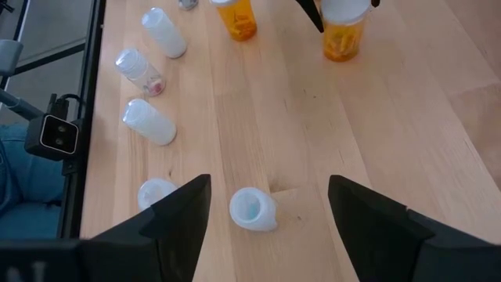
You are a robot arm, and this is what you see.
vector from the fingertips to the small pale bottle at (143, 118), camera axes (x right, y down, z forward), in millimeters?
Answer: (-121, -42, 156)
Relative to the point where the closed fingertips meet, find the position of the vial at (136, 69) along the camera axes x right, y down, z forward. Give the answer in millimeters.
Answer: (-146, -104, 193)
